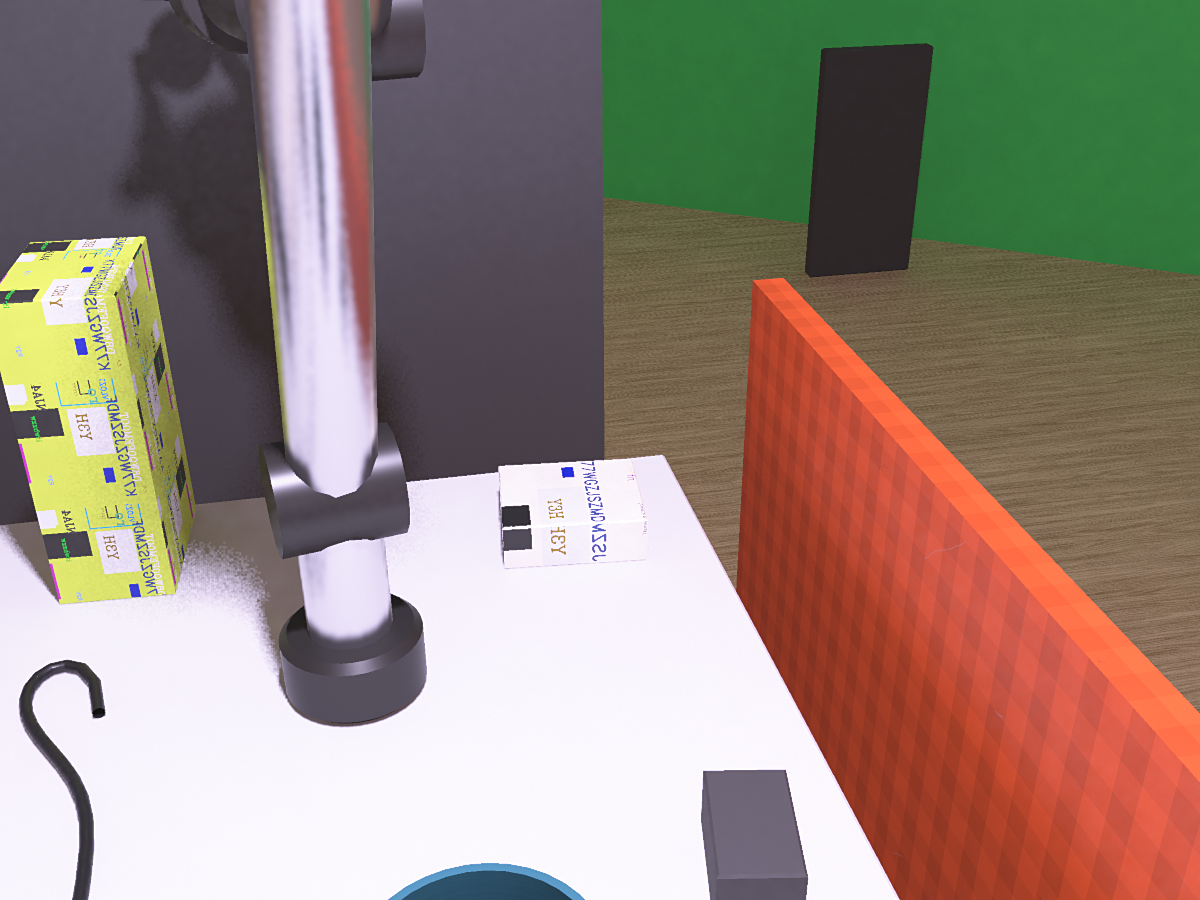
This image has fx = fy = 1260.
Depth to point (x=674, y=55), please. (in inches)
Its depth is about 140.0 in.
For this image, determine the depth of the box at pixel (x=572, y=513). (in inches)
Looks like 27.7 in.
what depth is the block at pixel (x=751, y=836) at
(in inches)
Estimated at 19.1 in.
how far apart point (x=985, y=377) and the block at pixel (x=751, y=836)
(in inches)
approx 92.5 in
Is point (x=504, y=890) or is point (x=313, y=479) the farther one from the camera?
Point (x=313, y=479), I'd say.
